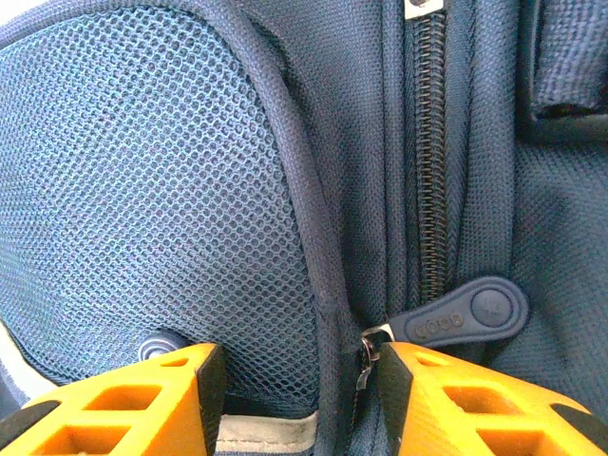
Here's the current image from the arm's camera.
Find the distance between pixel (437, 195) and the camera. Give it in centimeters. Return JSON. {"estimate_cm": 9}
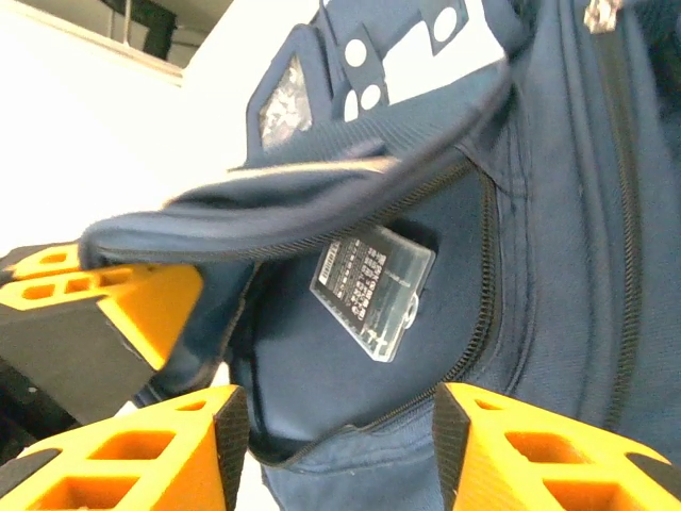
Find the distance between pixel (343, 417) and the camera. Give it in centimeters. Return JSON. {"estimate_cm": 21}
